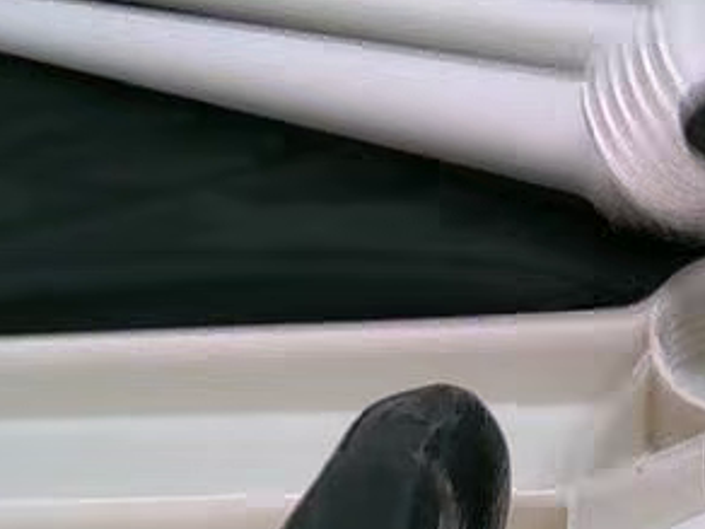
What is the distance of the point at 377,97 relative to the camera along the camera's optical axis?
12.35 inches

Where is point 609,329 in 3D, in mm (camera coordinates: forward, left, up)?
(220, -59, -15)

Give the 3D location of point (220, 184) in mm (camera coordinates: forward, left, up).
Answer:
(340, 42, 26)

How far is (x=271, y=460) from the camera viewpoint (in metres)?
0.234

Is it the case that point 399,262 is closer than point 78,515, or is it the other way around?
point 78,515

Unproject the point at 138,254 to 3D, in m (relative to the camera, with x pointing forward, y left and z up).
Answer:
(0.323, 0.065, 0.003)

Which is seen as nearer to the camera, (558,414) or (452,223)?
(558,414)

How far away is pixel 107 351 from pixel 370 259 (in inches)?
3.08

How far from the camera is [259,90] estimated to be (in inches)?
13.59

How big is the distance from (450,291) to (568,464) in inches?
2.83

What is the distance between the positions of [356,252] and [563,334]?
0.290ft

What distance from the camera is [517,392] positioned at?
0.232 metres

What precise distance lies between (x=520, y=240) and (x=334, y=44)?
104mm

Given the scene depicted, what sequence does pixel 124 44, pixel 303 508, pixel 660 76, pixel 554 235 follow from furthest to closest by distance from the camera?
1. pixel 124 44
2. pixel 554 235
3. pixel 660 76
4. pixel 303 508

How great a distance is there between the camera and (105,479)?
24.1 centimetres

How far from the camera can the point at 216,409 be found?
0.820 feet

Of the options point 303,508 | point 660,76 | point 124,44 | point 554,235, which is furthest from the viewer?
point 124,44

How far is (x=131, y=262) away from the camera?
0.321m

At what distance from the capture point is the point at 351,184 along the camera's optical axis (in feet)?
1.053

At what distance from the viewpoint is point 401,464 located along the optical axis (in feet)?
0.251

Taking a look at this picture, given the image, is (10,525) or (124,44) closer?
(10,525)

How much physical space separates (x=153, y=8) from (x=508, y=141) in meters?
0.215

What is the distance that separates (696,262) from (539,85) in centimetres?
6.9
